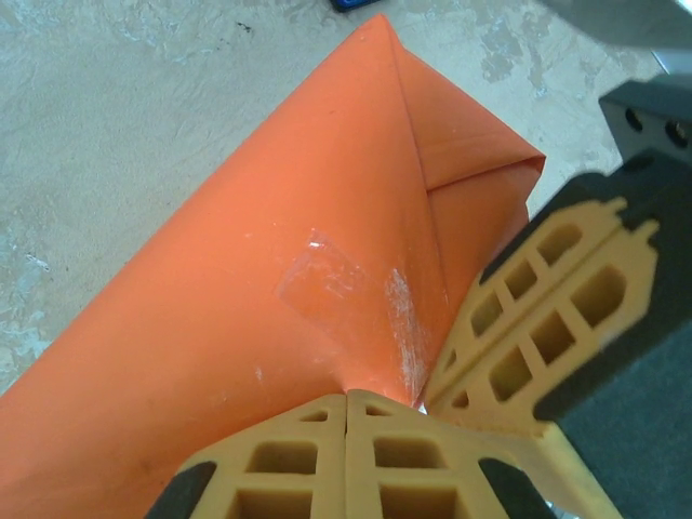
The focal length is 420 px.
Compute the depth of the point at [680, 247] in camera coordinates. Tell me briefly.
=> Roughly 6.7 cm from the viewpoint.
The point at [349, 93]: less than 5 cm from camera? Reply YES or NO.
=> NO.
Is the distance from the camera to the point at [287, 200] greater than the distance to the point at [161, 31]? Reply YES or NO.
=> NO.
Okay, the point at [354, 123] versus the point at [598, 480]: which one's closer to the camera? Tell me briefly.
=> The point at [598, 480], it seems.
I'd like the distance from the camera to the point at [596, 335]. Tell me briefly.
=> The camera is 7.1 cm from the point at [596, 335].
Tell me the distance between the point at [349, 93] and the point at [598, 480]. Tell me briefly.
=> approx 9.6 cm
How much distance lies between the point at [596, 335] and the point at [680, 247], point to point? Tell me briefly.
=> It's about 1.9 cm.
